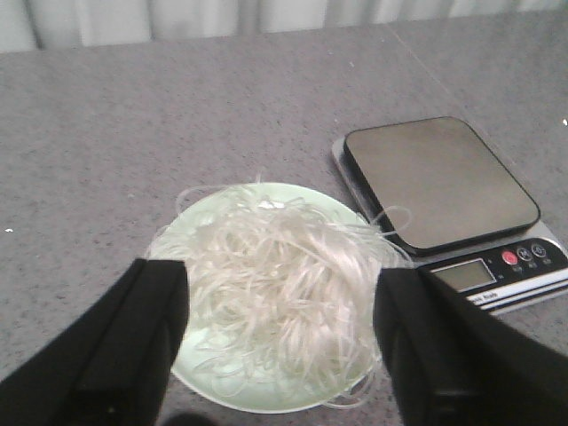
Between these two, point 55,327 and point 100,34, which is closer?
point 55,327

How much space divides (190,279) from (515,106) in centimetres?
44.7

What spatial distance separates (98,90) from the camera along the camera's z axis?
0.479m

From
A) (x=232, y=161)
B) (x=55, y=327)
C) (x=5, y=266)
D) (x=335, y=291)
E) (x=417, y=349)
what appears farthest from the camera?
(x=232, y=161)

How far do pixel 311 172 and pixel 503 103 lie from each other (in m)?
0.278

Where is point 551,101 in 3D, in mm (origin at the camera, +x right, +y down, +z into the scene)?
(331, -114, 544)

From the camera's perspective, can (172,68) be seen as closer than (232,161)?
No

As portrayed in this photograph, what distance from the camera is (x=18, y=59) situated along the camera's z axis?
19.96 inches

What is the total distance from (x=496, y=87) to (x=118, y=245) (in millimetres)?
483

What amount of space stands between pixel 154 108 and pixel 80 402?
430 mm

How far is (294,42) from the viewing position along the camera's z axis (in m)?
0.586

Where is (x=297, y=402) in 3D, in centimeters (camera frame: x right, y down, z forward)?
(0.8, 12.4, 26.1)

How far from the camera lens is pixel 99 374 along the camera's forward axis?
0.072 m

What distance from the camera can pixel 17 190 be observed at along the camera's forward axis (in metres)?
0.377

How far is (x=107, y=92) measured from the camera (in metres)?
0.479

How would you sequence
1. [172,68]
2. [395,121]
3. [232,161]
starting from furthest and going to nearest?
[172,68], [395,121], [232,161]

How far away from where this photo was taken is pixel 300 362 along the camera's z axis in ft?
0.842

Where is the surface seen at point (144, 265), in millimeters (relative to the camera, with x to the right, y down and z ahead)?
(-34, 18, 107)

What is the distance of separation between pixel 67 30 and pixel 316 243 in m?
0.450

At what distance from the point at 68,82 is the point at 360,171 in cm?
33.9

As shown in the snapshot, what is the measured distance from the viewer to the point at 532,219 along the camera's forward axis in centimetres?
36.1

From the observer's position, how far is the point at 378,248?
13.27 inches
